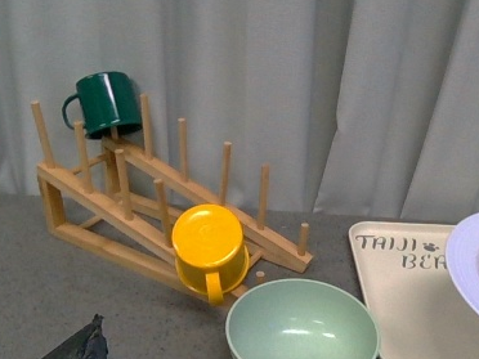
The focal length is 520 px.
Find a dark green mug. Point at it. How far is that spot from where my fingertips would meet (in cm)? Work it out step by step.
Where the fingertips would meet: at (320, 341), depth ≈ 10.2 cm
Dark green mug: at (104, 99), depth ≈ 63.3 cm
Forward = object depth − fingertip depth = 63.3 − 10.2 = 53.1 cm
Right of the fingertips ≈ -21.2 cm
Down from the fingertips ≈ -20.2 cm
Distance = √(forward² + right² + down²) = √(53.1² + (-21.2)² + (-20.2)²) = 60.6 cm
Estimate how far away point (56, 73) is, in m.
0.65
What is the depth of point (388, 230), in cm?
71.6
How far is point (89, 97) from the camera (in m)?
0.63
